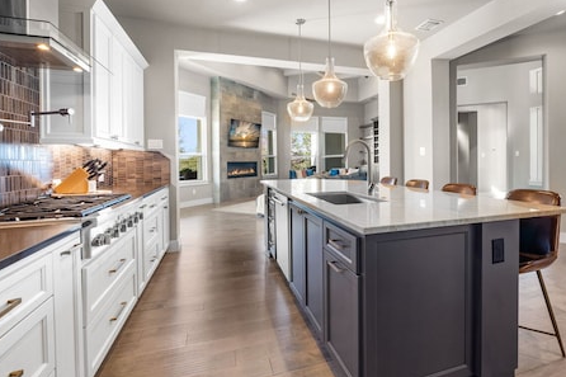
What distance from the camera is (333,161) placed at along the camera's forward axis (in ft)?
36.4

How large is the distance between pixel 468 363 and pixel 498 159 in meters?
6.67

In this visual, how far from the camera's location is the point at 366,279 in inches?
52.8

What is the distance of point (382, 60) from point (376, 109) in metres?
8.47

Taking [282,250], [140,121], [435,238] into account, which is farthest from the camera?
[140,121]

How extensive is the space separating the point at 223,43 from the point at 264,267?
298cm

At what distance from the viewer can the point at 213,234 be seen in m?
5.11

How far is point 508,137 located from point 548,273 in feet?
14.7

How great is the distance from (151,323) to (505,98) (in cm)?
730

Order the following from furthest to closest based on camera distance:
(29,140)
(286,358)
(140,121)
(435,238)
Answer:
(140,121) > (29,140) > (286,358) > (435,238)

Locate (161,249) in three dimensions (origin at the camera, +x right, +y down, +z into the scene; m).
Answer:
(-1.26, 0.63, 3.66)

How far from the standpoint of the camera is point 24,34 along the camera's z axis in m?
1.71

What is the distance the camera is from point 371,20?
3892mm

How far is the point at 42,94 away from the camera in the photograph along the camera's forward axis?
236cm

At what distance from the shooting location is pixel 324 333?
181cm

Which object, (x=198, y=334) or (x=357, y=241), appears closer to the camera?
(x=357, y=241)

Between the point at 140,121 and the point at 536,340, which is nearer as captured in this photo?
the point at 536,340

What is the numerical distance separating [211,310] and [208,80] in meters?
6.63

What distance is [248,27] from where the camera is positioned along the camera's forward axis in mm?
4156

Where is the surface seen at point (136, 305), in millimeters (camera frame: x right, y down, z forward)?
(-1112, 888, 2720)

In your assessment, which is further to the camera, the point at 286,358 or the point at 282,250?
the point at 282,250

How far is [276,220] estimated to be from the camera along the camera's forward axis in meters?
3.22

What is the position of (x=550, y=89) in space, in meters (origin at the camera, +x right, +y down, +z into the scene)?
(3.56, -1.32, 3.86)
